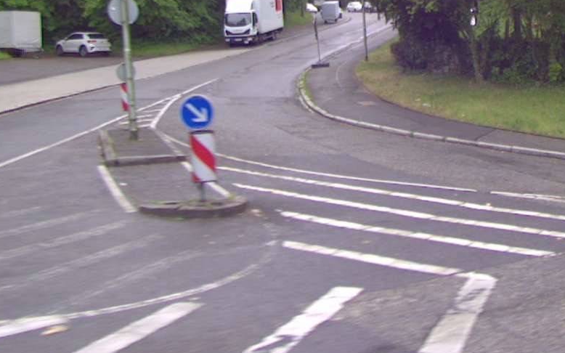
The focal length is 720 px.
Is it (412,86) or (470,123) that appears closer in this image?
(470,123)

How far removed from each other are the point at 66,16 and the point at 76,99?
1068 inches

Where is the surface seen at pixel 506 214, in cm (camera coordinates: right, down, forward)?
(288, 49, 909)

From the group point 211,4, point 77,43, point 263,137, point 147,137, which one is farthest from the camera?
point 211,4

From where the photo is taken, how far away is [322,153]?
581 inches

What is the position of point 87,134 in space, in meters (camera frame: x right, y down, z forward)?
(-4.39, -0.96, 17.22)

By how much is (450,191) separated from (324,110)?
38.2ft

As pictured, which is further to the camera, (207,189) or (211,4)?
(211,4)

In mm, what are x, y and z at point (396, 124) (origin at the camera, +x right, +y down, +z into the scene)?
(3104, -1329, 19249)

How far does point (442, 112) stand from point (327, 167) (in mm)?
8414

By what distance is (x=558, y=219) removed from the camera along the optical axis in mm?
8746

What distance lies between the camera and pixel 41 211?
924 centimetres

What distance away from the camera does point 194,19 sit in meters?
51.6

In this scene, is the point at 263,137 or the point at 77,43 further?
the point at 77,43

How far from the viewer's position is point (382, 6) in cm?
2473

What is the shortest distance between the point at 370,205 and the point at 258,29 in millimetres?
43236

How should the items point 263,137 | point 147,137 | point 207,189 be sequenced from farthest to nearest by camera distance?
1. point 263,137
2. point 147,137
3. point 207,189

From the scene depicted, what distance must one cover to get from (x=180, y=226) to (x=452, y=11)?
1687 cm

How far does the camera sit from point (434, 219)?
8.78 metres

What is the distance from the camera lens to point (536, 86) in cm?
2210

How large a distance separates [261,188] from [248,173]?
1.44m

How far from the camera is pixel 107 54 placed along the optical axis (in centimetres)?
4856

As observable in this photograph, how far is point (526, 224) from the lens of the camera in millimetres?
8586
